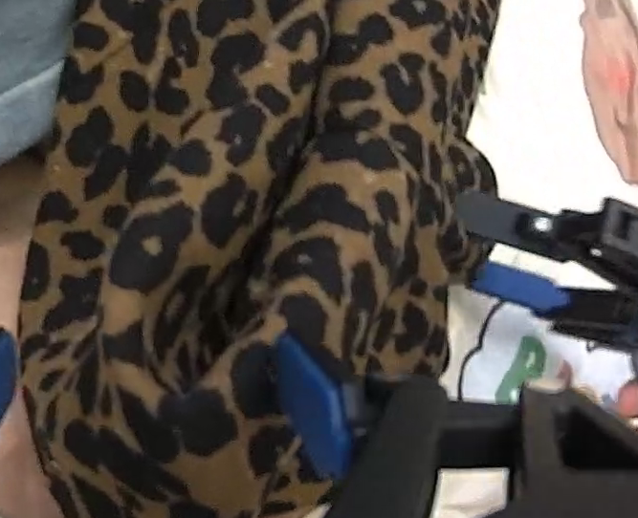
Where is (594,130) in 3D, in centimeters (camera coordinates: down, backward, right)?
(-9.3, -52.0, 22.1)

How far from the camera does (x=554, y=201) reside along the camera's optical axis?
1.557 ft

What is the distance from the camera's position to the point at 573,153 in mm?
498

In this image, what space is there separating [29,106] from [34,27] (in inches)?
1.17

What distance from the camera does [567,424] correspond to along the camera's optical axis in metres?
0.103

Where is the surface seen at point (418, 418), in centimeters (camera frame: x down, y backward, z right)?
(2.3, -10.1, 1.5)

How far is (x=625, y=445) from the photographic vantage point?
92 mm

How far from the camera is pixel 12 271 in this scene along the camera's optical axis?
0.272 meters

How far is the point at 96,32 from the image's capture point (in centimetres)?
22.4

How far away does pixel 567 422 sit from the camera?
103 millimetres

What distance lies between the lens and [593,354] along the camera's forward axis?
470 millimetres

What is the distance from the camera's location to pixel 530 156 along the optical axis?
1.534ft

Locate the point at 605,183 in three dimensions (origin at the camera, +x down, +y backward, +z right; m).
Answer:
(-0.052, -0.516, 0.226)
